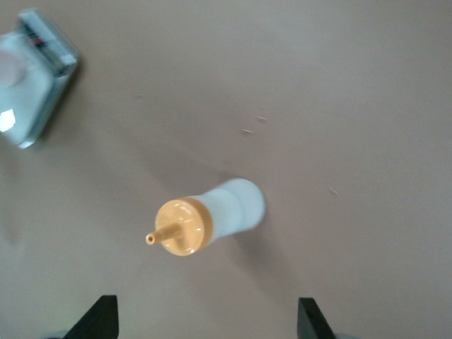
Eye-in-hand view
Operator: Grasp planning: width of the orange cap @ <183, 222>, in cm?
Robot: It measures about 5.5 cm.
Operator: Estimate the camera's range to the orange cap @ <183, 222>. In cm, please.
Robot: Roughly 27.2 cm from the viewpoint.
